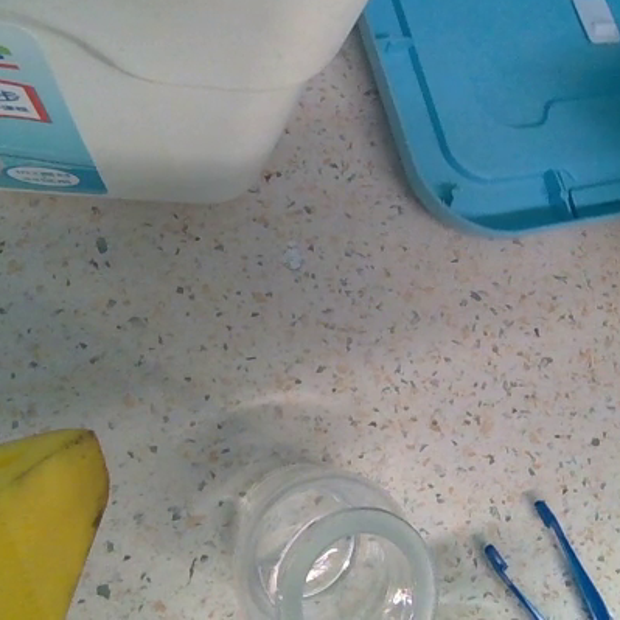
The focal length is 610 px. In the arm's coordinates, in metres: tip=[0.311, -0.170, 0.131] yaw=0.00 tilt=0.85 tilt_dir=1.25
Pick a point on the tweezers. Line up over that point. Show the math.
Tweezers: at (574, 566)
Where the gripper would land: (283, 454)
Error right in the picture ~ 0.105 m
Error up in the picture ~ -0.038 m
Picture right, in the arm's axes = (cos(yaw), sin(yaw)) = (cos(0.00), sin(0.00)) = (1.000, 0.000)
Picture up, in the arm's axes = (-sin(yaw), cos(yaw)) = (0.000, 1.000)
Move = error right * picture right + error up * picture up = 0.105 * (1.000, 0.000) + (-0.038) * (0.000, 1.000) = (0.105, -0.038) m
Target = tip + move = (0.311, -0.170) + (0.105, -0.038) = (0.416, -0.208) m
Distance to move = sqrt(0.105**2 + (-0.038)**2) = 0.112 m
Already lined up (within 0.02 m)? 0.112 >= 0.02, so no
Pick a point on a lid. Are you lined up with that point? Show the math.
Lid: at (581, 30)
Where the gripper would land: (283, 454)
Error right in the picture ~ 0.126 m
Error up in the picture ~ 0.191 m
Picture right, in the arm's axes = (cos(yaw), sin(yaw)) = (cos(0.00), sin(0.00)) = (1.000, 0.000)
Picture up, in the arm's axes = (-sin(yaw), cos(yaw)) = (0.000, 1.000)
Move = error right * picture right + error up * picture up = 0.126 * (1.000, 0.000) + 0.191 * (0.000, 1.000) = (0.126, 0.191) m
Target = tip + move = (0.311, -0.170) + (0.126, 0.191) = (0.437, 0.021) m
Distance to move = sqrt(0.126**2 + 0.191**2) = 0.229 m
Lined up (within 0.02 m)? 0.229 >= 0.02, so no
